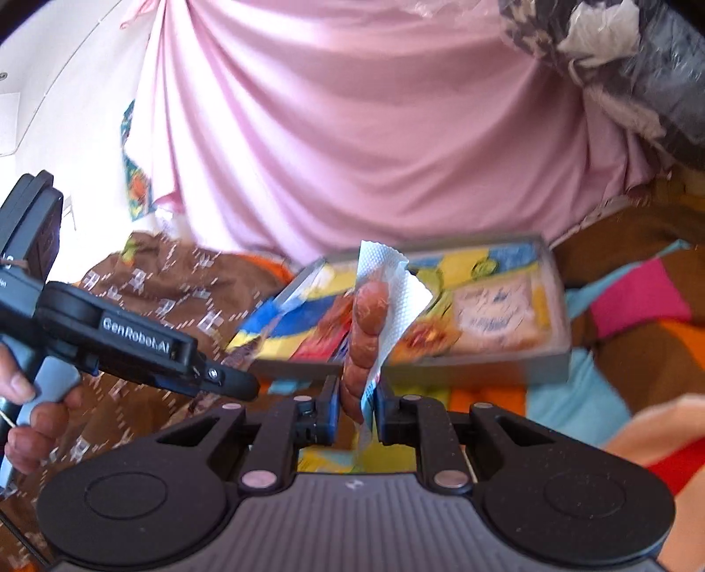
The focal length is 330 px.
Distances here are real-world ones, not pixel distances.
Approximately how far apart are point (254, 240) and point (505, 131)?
465 millimetres

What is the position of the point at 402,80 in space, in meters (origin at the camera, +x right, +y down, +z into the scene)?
(0.075, -0.370, 0.441)

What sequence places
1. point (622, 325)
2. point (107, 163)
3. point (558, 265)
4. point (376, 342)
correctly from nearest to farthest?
point (376, 342)
point (622, 325)
point (558, 265)
point (107, 163)

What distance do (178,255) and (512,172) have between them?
1.773 feet

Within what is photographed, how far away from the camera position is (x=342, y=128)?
48.8cm

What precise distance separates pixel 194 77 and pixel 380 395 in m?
0.750

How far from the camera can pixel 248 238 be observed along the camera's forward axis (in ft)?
1.897

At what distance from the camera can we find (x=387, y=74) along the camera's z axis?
43.9cm

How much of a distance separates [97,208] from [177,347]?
44.11 inches

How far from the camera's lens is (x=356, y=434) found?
252 mm

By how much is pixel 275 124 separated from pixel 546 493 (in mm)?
638

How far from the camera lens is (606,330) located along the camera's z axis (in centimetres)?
21.7

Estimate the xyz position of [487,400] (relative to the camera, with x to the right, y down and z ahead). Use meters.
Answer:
(0.101, 0.073, 0.230)

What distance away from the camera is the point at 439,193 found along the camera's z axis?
0.458 metres

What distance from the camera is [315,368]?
0.296 metres

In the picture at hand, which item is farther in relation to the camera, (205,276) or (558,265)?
(205,276)

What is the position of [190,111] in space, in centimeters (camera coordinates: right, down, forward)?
(-35.3, -41.2, 53.9)

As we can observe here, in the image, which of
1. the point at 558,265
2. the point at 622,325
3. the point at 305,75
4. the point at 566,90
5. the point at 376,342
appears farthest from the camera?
the point at 305,75

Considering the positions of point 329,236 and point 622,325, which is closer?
point 622,325

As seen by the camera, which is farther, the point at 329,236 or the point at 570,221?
the point at 329,236

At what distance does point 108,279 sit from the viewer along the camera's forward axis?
0.397m

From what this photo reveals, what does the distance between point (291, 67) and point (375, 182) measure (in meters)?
0.284

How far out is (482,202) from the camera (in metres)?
0.439
